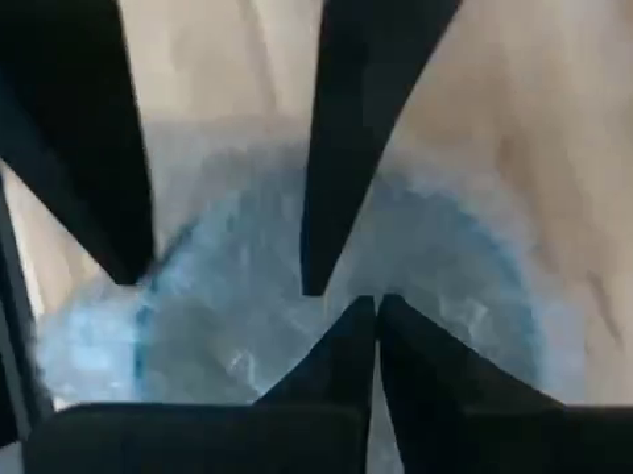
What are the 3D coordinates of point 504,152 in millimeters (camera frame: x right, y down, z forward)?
(82, -37, 183)

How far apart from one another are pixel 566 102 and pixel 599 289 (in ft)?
0.269

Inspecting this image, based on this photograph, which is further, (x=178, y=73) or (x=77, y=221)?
(x=178, y=73)

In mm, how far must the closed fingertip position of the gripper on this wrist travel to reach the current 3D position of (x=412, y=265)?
83

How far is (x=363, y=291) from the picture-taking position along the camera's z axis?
18.8 cm

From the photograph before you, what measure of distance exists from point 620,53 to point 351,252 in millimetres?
145

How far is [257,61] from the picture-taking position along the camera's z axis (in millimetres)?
196

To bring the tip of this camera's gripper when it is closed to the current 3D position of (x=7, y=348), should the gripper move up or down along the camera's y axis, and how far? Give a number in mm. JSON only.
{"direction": "down", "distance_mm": 34}

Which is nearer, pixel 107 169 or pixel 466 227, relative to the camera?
pixel 107 169

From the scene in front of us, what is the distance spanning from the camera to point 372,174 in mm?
68

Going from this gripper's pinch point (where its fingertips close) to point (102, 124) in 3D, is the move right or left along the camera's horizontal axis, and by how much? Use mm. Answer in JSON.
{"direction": "left", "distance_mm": 50}

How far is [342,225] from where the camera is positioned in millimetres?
75

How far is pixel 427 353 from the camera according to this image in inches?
2.85

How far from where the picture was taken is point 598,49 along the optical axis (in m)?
0.180

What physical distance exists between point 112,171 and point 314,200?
0.115ft

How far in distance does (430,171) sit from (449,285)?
50 millimetres

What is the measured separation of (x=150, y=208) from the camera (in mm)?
84

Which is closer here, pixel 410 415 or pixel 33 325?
pixel 410 415

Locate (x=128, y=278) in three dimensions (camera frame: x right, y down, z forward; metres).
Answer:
(-0.037, 0.008, 0.085)

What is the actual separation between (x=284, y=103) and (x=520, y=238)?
12.0cm

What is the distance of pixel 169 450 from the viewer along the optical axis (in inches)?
1.39

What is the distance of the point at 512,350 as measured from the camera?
0.180 m

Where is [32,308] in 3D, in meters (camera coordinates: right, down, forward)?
(-0.135, 0.034, 0.206)

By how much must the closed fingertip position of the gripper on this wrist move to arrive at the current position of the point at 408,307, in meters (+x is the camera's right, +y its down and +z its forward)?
(0.007, -0.003, -0.011)

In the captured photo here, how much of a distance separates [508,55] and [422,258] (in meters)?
0.097
